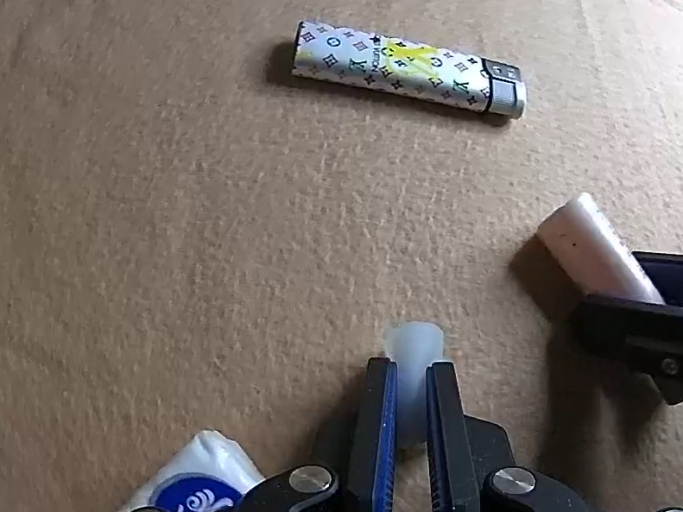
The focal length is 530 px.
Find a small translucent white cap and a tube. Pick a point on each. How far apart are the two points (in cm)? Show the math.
Small translucent white cap: at (414, 346), depth ≈ 12.9 cm
Tube: at (589, 241), depth ≈ 15.1 cm
Gap in the image plane ≈ 5.8 cm
Depth gap = 15.1 - 12.9 = 2.2 cm
Total distance = √(gap in the image plane² + depth gap²) = √(5.8² + 2.2²) = 6.2 cm
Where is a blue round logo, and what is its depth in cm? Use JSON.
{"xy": [200, 489], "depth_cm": 8.8}
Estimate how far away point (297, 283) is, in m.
0.139
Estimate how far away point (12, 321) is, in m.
0.111
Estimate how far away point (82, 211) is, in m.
0.130
